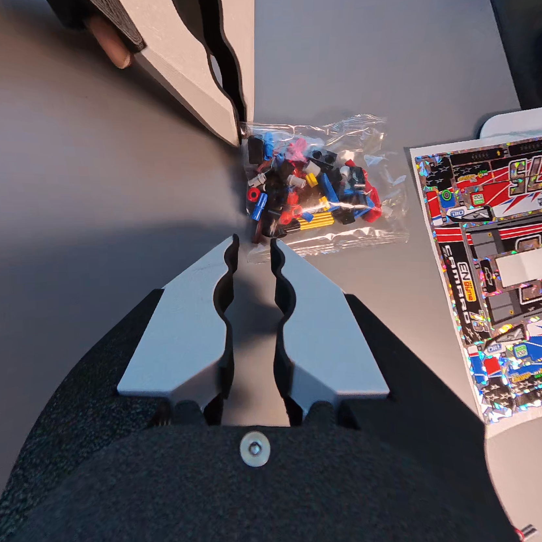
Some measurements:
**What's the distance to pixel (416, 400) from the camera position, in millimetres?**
roughly 64 mm

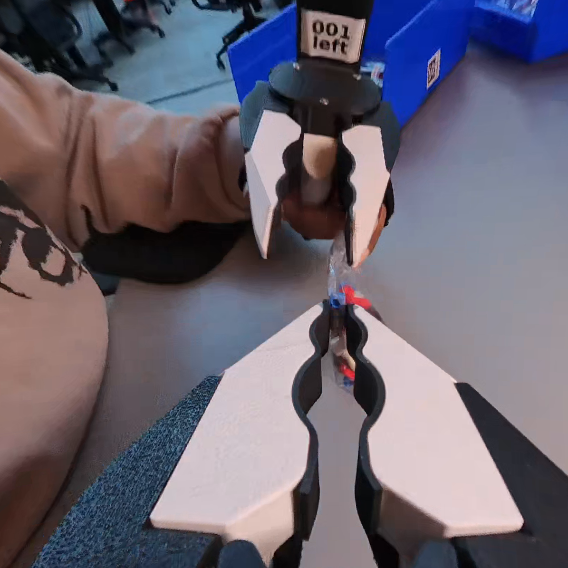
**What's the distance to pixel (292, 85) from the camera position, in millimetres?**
roughly 263 mm

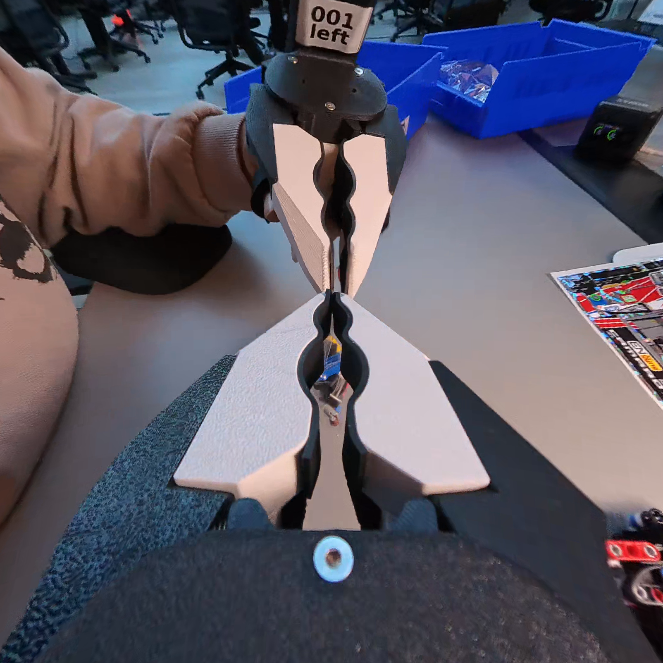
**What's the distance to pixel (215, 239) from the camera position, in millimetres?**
roughly 361 mm

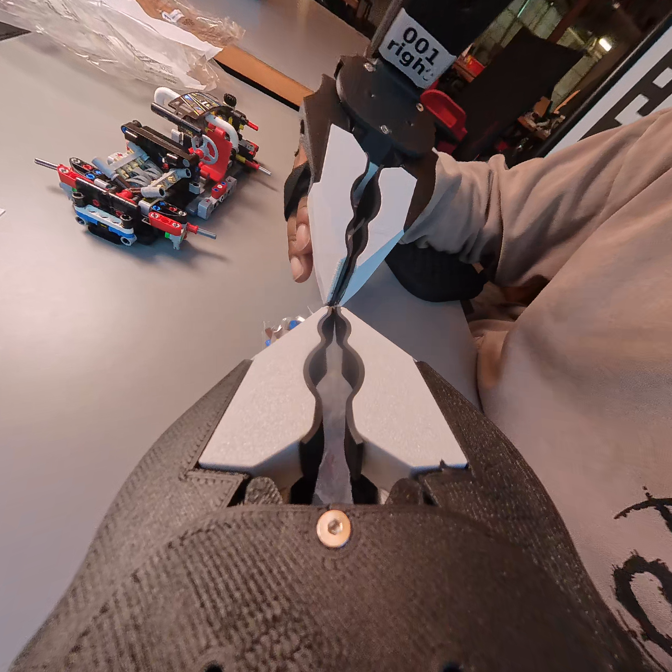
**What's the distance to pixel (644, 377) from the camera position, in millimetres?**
roughly 213 mm

